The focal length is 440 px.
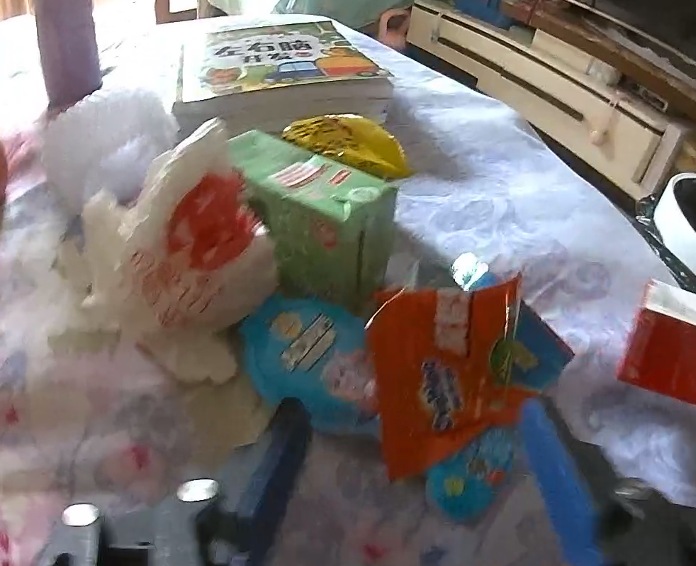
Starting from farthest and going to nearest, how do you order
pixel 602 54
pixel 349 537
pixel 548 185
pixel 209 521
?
pixel 602 54 > pixel 548 185 > pixel 349 537 > pixel 209 521

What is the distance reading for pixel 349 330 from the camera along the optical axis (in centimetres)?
14.4

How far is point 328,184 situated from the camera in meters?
0.16

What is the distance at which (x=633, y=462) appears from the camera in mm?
133

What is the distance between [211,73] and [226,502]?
0.30 m

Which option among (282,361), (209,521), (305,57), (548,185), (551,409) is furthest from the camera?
(305,57)

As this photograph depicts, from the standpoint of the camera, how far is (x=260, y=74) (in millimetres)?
285

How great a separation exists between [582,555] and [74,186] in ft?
0.86

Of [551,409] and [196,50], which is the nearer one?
[551,409]

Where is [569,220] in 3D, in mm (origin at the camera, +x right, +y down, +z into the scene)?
(124, -36, 224)

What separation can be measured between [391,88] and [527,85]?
1.15 metres

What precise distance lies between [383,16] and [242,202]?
174.3 cm

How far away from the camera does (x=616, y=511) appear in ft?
0.20

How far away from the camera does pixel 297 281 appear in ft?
0.58

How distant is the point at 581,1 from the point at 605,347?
4.868 feet

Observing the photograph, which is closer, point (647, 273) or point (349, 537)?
point (349, 537)

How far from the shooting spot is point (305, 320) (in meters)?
0.15

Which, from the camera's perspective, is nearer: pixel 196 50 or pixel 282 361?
pixel 282 361

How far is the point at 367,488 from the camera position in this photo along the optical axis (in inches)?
5.13

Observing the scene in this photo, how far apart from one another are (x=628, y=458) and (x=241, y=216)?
0.17 meters

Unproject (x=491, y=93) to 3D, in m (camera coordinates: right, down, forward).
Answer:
(0.470, -0.654, 1.341)

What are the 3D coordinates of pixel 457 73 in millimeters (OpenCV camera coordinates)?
(382, -781, 1458)

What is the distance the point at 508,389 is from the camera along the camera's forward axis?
0.411 ft
